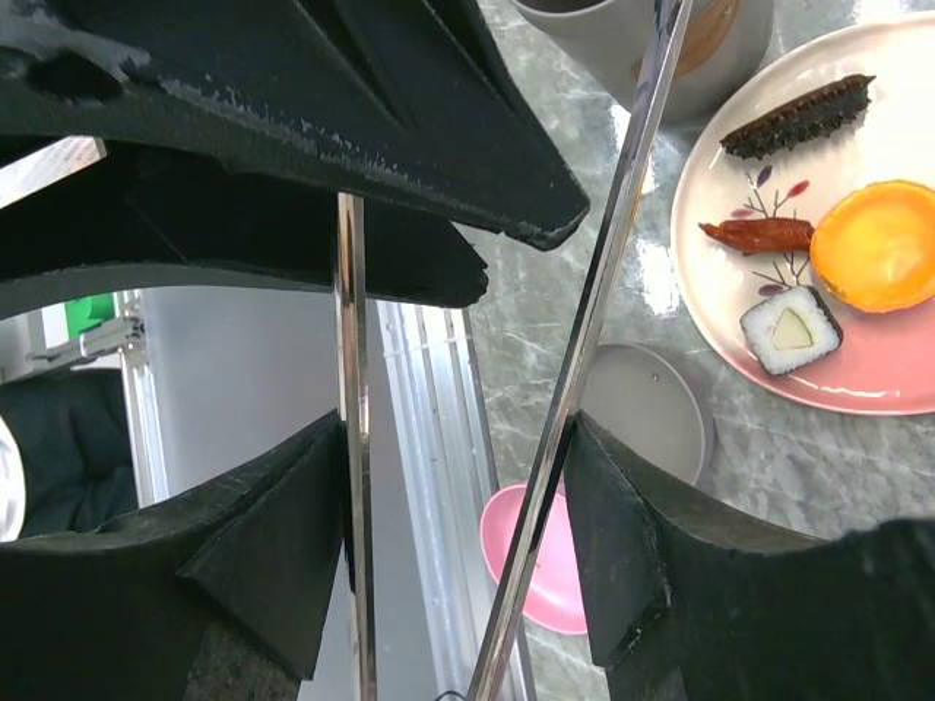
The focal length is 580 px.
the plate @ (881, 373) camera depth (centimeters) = 31
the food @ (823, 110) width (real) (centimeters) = 2
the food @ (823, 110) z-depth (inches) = 12
